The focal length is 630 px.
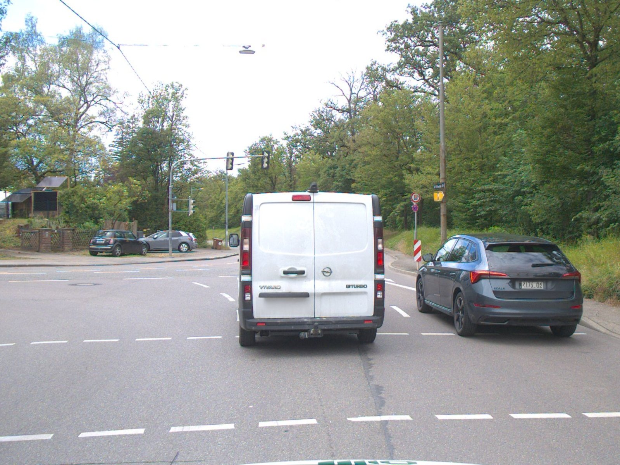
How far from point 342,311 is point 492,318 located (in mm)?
2215

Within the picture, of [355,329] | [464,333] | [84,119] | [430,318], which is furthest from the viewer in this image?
[84,119]

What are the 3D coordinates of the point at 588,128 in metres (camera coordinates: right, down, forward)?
(9.61, -3.40, 21.18)

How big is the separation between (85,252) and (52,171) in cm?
1579

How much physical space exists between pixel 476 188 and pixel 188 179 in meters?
35.6

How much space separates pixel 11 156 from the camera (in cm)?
4036

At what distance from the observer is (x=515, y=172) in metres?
28.1

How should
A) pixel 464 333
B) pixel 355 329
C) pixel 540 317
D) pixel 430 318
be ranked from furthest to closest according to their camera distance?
pixel 430 318 → pixel 464 333 → pixel 540 317 → pixel 355 329

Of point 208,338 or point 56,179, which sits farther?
point 56,179

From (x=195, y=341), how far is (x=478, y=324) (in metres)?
3.90

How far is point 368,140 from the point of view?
58673mm

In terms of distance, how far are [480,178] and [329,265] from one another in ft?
81.4

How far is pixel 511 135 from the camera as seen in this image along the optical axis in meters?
30.9

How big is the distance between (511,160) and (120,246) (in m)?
21.1

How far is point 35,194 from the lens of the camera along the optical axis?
136 feet

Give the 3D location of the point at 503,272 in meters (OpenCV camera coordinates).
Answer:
(2.59, 0.52, 8.29)

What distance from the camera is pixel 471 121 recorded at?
31.7m

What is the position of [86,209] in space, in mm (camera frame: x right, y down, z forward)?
(-14240, -1398, 40482)

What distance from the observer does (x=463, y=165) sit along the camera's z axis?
31.6 metres

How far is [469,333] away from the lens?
8.88 metres

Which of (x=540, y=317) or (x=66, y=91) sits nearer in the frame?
(x=540, y=317)

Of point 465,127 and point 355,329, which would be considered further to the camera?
point 465,127

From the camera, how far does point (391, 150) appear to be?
60.5 metres
